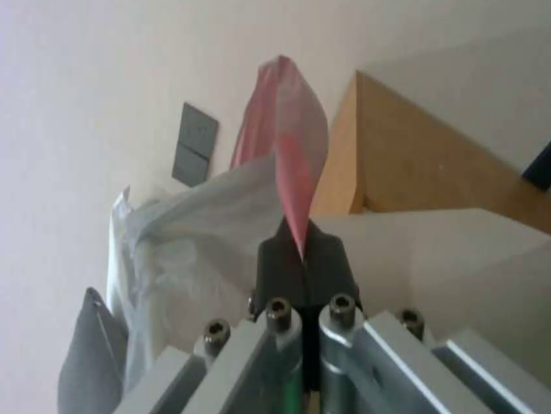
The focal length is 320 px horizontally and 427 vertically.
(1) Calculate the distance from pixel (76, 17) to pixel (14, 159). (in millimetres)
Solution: 456 mm
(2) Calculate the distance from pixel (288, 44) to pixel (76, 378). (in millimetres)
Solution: 706 mm
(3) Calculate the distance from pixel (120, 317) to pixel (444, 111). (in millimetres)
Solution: 820 mm
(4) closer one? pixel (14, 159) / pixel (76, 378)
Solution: pixel (76, 378)
